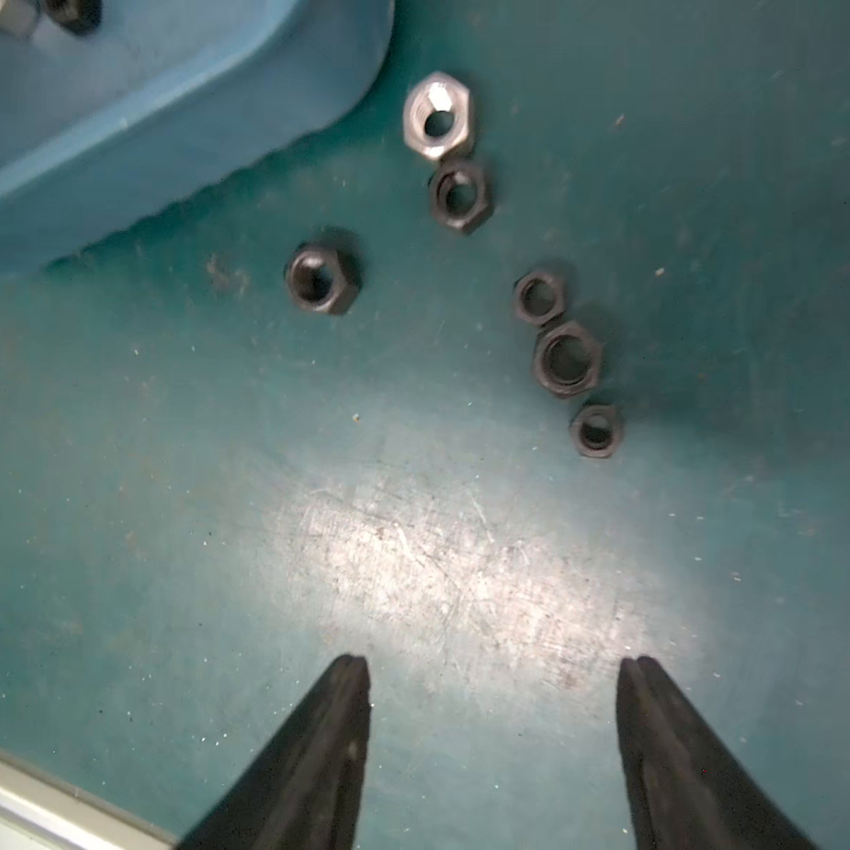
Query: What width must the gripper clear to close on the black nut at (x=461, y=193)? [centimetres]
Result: 2.2 cm
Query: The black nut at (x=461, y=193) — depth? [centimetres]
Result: 18.0 cm
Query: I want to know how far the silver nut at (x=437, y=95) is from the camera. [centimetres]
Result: 17.1 cm
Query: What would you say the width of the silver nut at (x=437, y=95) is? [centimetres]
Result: 2.5 cm
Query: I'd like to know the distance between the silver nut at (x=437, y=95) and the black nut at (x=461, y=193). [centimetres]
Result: 3.1 cm
